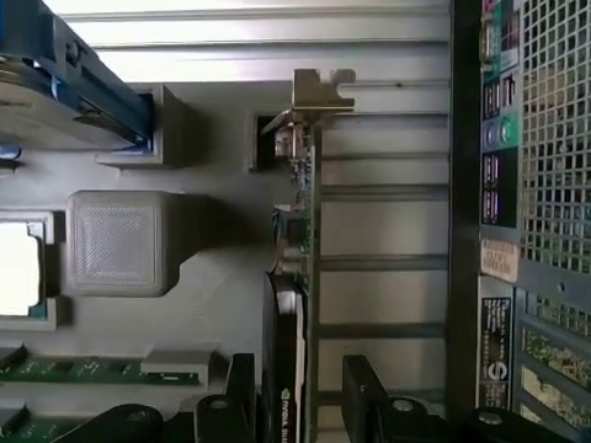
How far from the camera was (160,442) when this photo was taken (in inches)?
3.69

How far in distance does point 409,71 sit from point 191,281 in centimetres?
16.8

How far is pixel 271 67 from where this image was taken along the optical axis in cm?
27.2

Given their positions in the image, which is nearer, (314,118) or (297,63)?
(314,118)

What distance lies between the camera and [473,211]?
260 millimetres

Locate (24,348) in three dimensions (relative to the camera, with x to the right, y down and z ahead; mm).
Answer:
(-155, 73, 264)

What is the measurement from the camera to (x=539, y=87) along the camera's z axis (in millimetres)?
204

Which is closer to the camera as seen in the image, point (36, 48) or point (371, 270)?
point (36, 48)

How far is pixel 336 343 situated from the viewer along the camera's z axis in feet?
0.920

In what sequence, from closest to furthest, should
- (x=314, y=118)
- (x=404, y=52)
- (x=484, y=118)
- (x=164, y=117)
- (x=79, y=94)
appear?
(x=79, y=94)
(x=314, y=118)
(x=164, y=117)
(x=484, y=118)
(x=404, y=52)

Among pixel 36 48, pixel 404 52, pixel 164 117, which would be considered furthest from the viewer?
pixel 404 52

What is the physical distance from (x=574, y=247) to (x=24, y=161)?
269 mm

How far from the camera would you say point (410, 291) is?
0.920 feet

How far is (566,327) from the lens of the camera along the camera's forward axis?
19.8 centimetres

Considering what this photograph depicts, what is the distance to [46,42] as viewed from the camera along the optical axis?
0.383ft

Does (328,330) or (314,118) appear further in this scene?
(328,330)

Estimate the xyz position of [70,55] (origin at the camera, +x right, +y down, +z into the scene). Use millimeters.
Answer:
(-65, -48, 136)

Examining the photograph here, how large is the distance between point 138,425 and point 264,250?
0.584ft

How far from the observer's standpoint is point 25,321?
0.832 ft

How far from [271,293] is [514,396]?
0.155 metres

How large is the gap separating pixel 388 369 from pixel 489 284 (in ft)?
0.243

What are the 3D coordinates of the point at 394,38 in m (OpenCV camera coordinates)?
(0.054, -0.101, 0.274)

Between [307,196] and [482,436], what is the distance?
0.119m
